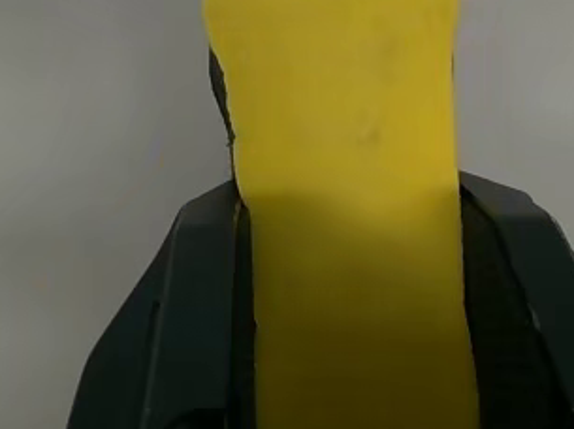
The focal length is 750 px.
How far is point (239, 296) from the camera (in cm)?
7.3
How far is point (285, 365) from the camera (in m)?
0.08
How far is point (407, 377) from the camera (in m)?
0.08
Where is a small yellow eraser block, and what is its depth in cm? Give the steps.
Position in the image: (332, 47)
Opposite edges: (251, 223), (458, 212)
Apparent size = √((458 - 251)² + (223 - 212)²) = 207 px
Real size ≈ 2.3 cm
Depth = focal length · real size / apparent size = 750 · 2.3 / 207 = 8.3 cm
